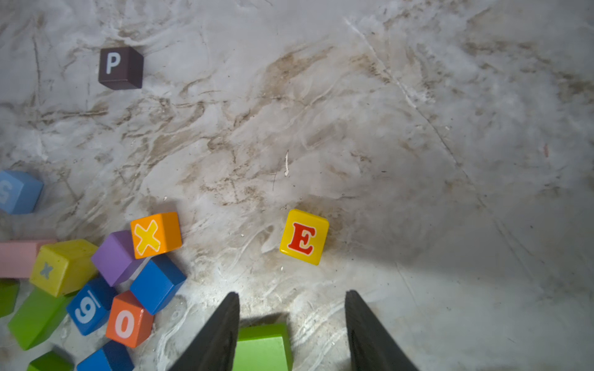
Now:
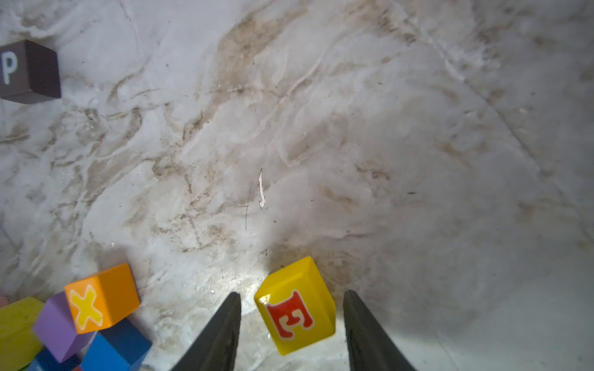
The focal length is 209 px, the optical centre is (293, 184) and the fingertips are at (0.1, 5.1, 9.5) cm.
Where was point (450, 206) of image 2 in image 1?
[406, 181]
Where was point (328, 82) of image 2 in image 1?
[336, 99]
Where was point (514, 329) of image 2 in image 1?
[442, 260]
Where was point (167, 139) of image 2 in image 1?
[222, 125]
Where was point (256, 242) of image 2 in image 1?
[279, 200]
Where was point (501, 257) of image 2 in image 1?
[435, 214]
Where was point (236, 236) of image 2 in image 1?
[265, 194]
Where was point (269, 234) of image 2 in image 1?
[289, 194]
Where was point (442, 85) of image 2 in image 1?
[403, 109]
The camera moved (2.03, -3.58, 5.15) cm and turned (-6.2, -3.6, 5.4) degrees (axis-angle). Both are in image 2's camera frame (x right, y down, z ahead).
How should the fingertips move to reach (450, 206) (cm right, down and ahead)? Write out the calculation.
In image 1: (406, 181)
Lens distortion: small
Corrected for the turn = (406, 181) rotated by (6.2, 3.6, -5.4) degrees = (423, 146)
Shift in y = 146 - 206 = -60 px
Pixels from centre = 146 - 184 = -38 px
Depth = (focal length × move down - pixels from centre × move ahead) / shift = (209 × (-3.58) - (-38) × 5.15) / (-60) = (-748.22 - (-195.7)) / (-60) = -552.52 / (-60) = 9.2 cm
Right of the camera = (x - centre x) × depth / focal length = (450 - 293) × 9.2 / 209 = 6.9 cm
Down from the camera = (y - centre y) × depth / focal length = (206 - 184) × 9.2 / 209 = 1.0 cm
From the fingertips = (right, down, depth) - fingertips = (6.9, 1.0, 9.2) - (0.1, 5.1, 9.5) = (6.8, -4.1, -0.3) cm
Between the fingers? no
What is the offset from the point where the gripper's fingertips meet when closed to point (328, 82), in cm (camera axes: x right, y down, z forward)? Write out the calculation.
In image 1: (336, 99)
Lens distortion: small, but non-square pixels can throw off triangulation
Depth by eye ≈ 10.2 cm
Right of the camera ≈ 1.7 cm
Down from the camera ≈ -4.7 cm
From the fingertips = (right, down, depth) - fingertips = (1.7, -4.7, 10.2) - (0.1, 5.1, 9.5) = (1.6, -9.8, 0.7) cm
Between the fingers? no
